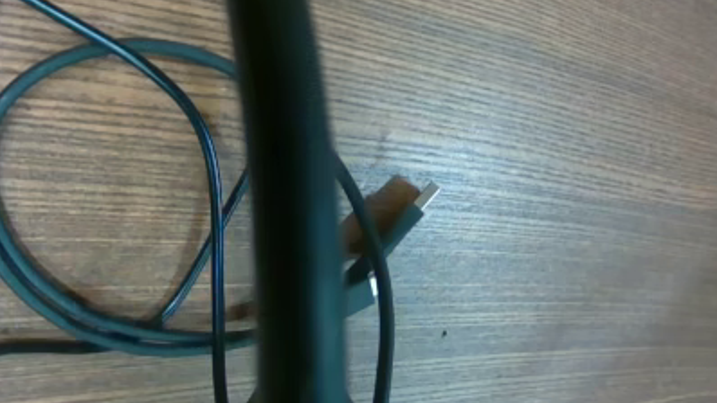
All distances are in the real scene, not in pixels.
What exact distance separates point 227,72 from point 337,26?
45 mm

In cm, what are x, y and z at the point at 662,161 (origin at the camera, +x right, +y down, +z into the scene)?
(16.1, -2.2, 32.6)

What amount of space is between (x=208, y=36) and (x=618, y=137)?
0.708 ft

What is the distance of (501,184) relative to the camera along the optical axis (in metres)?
0.261

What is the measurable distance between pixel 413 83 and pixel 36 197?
5.40 inches

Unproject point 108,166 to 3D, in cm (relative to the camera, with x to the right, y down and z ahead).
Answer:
(-7.4, -1.0, 16.7)

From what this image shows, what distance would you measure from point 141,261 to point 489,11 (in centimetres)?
16.6

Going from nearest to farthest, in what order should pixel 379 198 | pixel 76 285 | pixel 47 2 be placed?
pixel 47 2 < pixel 76 285 < pixel 379 198

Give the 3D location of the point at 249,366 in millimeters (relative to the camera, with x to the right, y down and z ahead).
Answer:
(-39, 59, 206)

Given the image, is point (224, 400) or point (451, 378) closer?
point (224, 400)

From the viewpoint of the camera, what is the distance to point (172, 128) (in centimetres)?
17.6

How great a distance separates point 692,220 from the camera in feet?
1.159

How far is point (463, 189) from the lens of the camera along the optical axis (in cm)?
24.8

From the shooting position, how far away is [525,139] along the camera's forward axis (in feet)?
0.866

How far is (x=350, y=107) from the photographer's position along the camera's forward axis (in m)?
0.210

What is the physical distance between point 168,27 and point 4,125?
0.054 m

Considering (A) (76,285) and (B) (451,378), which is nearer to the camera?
(A) (76,285)

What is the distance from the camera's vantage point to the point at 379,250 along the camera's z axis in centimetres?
21.8

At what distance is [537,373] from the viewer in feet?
0.974

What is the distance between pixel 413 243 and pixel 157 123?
0.113 m

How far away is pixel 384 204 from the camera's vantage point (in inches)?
8.91

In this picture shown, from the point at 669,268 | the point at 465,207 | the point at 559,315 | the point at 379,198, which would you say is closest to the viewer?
the point at 379,198

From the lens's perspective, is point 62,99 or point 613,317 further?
point 613,317
